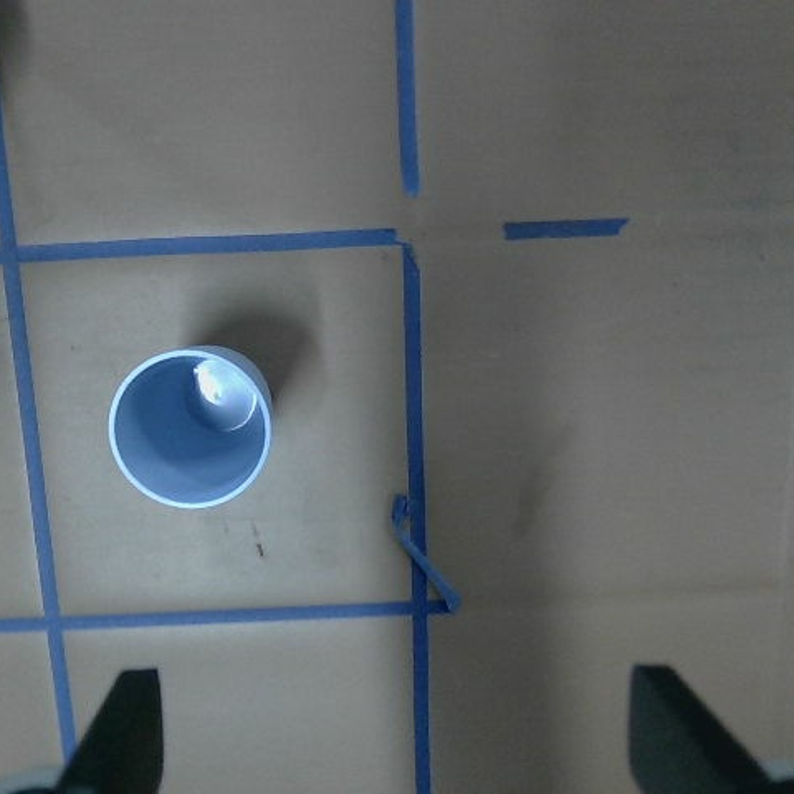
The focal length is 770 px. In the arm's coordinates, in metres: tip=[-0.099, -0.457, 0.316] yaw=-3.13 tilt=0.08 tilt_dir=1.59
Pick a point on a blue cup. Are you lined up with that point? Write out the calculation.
Blue cup: at (191, 420)
Spot straight below the gripper: (359, 398)
Gap right in the picture: about -0.104 m
Gap up in the picture: about -0.011 m
Picture right, in the arm's axes = (cos(yaw), sin(yaw)) = (cos(-3.13), sin(-3.13)) = (-1.000, -0.012)
Picture up, in the arm's axes = (-sin(yaw), cos(yaw)) = (0.012, -1.000)
Move = gap right * picture right + gap up * picture up = -0.104 * (-1.000, -0.012) + (-0.011) * (0.012, -1.000) = (0.104, 0.012) m
New position = tip + move = (-0.099, -0.457) + (0.104, 0.012) = (0.005, -0.445) m
Distance to move = sqrt(0.104^2 + 0.012^2) = 0.105 m
Lined up (within 0.02 m)? 0.105 >= 0.02, so no
